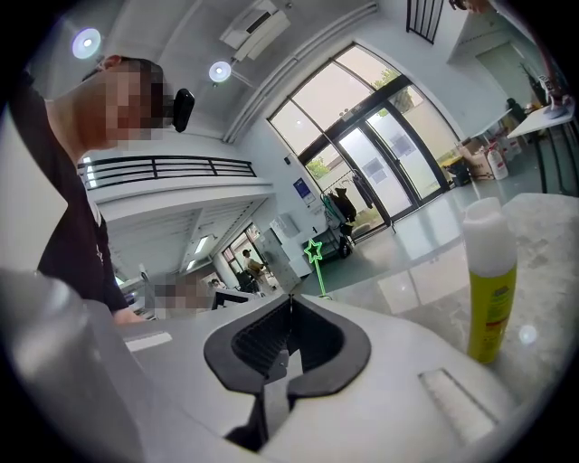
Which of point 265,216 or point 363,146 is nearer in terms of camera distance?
point 363,146

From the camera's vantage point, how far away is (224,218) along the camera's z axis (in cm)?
392.6

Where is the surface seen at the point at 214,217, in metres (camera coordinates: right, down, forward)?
(-2.109, -0.281, 3.460)

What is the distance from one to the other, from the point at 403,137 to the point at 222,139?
4911 mm

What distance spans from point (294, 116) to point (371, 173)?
2.547 m

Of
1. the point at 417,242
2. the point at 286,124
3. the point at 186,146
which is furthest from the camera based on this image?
the point at 286,124

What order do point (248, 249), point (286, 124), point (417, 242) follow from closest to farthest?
point (417, 242) → point (286, 124) → point (248, 249)

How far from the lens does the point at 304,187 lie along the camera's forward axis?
3.269m

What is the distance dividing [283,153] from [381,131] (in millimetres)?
2408

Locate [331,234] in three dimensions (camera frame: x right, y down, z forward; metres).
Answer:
(0.945, 0.165, 3.165)

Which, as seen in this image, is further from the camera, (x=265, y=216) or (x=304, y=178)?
(x=265, y=216)

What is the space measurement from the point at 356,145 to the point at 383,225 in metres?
1.966

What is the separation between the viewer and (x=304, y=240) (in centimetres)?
350.1

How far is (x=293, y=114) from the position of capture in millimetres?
3136

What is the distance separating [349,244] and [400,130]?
2.819 meters

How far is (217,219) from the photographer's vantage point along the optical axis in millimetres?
3676

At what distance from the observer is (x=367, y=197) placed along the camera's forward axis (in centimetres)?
238.6

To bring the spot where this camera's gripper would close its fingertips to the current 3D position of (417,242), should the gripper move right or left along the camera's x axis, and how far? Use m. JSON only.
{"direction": "right", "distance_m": 1.762}

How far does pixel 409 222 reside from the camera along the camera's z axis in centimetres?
219.0

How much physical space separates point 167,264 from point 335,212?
562.8 cm

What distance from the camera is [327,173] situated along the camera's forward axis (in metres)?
3.196

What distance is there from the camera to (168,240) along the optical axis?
8.913ft

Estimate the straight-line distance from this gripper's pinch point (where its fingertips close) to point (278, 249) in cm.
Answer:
359.4

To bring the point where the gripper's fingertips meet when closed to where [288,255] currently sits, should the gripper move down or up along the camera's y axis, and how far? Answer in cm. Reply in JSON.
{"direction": "down", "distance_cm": 66.3}

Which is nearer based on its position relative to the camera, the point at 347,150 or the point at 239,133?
the point at 347,150

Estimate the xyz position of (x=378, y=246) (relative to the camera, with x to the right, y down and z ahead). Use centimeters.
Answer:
(160.2, 34.6, 226.5)

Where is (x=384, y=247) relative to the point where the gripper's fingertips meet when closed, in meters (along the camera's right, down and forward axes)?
(1.595, 0.285, 1.976)
